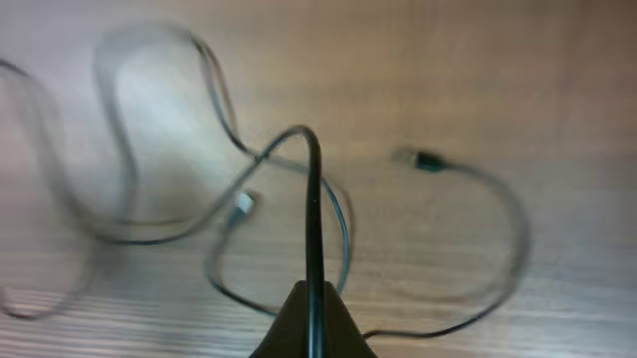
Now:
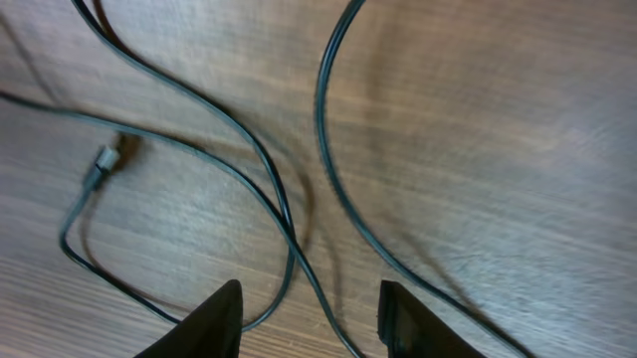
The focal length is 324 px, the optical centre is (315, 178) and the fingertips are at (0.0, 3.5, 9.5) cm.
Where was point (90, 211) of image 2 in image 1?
[224, 249]
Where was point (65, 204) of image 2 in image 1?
[209, 248]
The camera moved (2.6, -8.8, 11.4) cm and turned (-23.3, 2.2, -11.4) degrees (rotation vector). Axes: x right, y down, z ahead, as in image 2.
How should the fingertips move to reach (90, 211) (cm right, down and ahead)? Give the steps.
Same point in image 1: (224, 249)
Lens distortion: small
Without the rotation = (224, 249) rotated by (23.3, -2.2, 11.4) degrees = (211, 95)
Parallax in x = 211 - 90 = 121 px
Pixels from centre = 211 - 315 = -104 px
Depth = (focal length · move right - pixels from centre · move ahead) / parallax = (324 · 2.6 - (-104) · 11.4) / 121 = (842.4 - (-1185.6)) / 121 = 2028 / 121 = 16.8 cm
Right of the camera = (x - centre x) · depth / focal length = (90 - 315) · 16.8 / 324 = -11.7 cm
Down from the camera = (y - centre y) · depth / focal length = (211 - 178) · 16.8 / 324 = 1.7 cm
From the fingertips = (right, down, depth) - fingertips = (-11.7, 1.7, 16.8) - (0.0, 3.5, 9.5) = (-11.7, -1.8, 7.3) cm
Is that point where the fingertips would close? no
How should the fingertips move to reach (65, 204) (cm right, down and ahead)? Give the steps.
Same point in image 1: (209, 248)
Lens distortion: small
Without the rotation = (209, 248) rotated by (23.3, -2.2, 11.4) degrees = (195, 91)
Parallax in x = 195 - 65 = 130 px
Pixels from centre = 195 - 315 = -120 px
Depth = (focal length · move right - pixels from centre · move ahead) / parallax = (324 · 2.6 - (-120) · 11.4) / 130 = (842.4 - (-1368)) / 130 = 2210.4 / 130 = 17.0 cm
Right of the camera ≈ -13.3 cm
Down from the camera ≈ 1.4 cm
From the fingertips = (right, down, depth) - fingertips = (-13.3, 1.4, 17.0) - (0.0, 3.5, 9.5) = (-13.3, -2.1, 7.5) cm
Is that point where the fingertips would close? no
